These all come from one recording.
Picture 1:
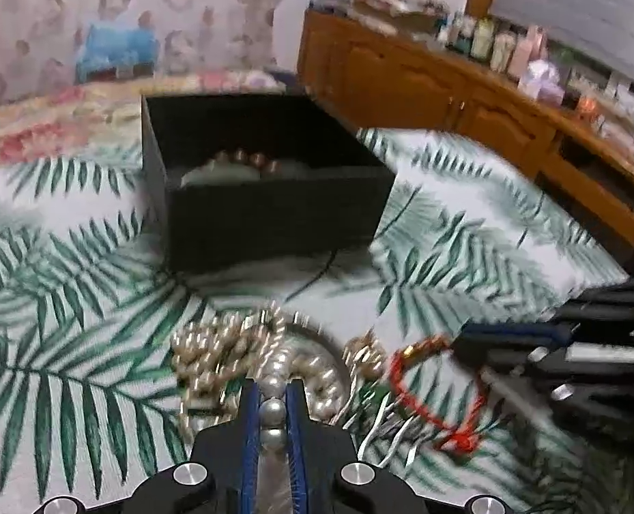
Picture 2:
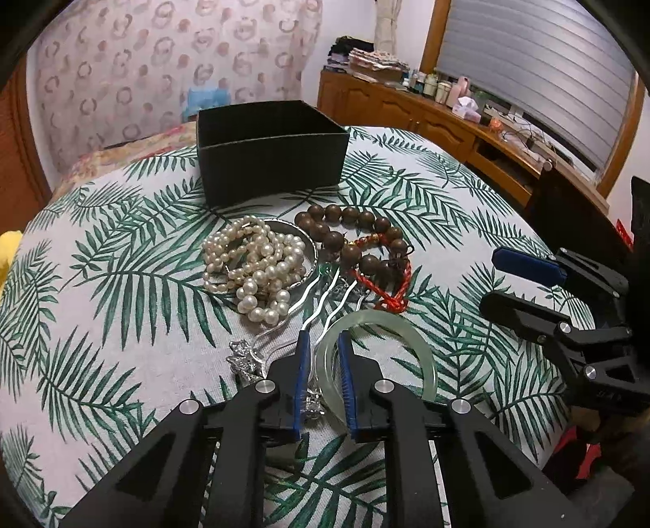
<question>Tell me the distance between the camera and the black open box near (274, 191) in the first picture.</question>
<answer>207 mm.</answer>
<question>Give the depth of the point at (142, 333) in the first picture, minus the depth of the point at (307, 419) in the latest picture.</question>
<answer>72 mm.</answer>
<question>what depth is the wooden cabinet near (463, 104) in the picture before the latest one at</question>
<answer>1376 mm.</answer>
